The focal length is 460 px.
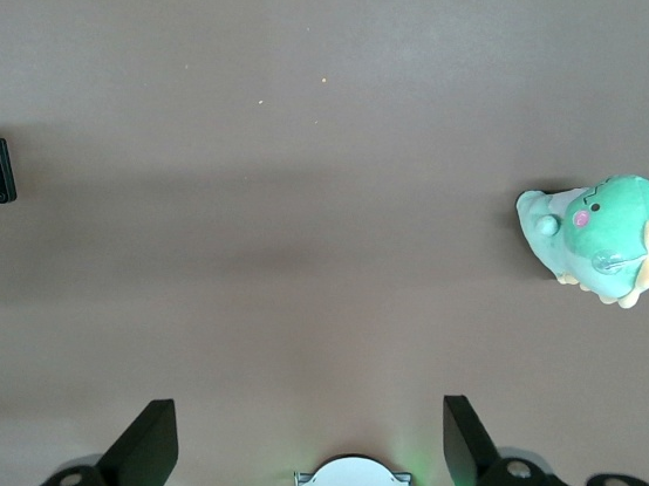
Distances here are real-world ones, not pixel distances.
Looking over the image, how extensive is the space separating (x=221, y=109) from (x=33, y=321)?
16.74 inches

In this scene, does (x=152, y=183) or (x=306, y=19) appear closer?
(x=306, y=19)

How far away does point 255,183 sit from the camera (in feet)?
1.954

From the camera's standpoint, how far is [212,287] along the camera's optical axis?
0.644 m

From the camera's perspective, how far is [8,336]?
0.687m

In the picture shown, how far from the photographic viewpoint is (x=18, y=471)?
0.765 m

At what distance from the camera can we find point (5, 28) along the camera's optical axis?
556 mm

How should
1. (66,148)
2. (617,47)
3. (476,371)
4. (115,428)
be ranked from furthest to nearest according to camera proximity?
(115,428) → (476,371) → (66,148) → (617,47)

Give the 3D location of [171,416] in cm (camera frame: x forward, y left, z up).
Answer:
(14.8, 4.9, -5.6)

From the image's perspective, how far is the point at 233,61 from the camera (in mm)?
552

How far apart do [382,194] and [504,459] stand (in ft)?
1.622

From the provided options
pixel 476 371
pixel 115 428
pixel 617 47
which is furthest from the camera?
pixel 115 428

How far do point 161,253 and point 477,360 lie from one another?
0.476m

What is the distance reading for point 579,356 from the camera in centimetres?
64.4

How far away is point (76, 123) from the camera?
0.586 meters

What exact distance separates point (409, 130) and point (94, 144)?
40.5 centimetres

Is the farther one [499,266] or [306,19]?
[499,266]

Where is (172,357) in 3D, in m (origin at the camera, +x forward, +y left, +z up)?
(0.682, 0.225, -0.171)

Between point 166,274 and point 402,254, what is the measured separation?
32.9 centimetres

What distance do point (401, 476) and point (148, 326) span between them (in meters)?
0.460

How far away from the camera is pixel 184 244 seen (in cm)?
62.7

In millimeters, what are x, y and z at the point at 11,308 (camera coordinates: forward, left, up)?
(672, 457, -96)
